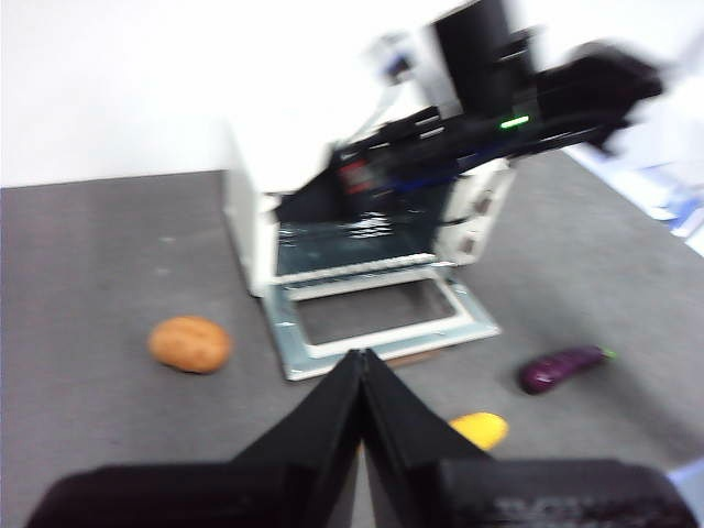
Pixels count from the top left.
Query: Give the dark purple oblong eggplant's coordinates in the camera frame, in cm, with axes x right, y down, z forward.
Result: (25.5, 13.4, 65.2)
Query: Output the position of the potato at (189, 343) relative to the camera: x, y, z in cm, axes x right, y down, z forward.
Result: (-19.6, 9.1, 57.7)
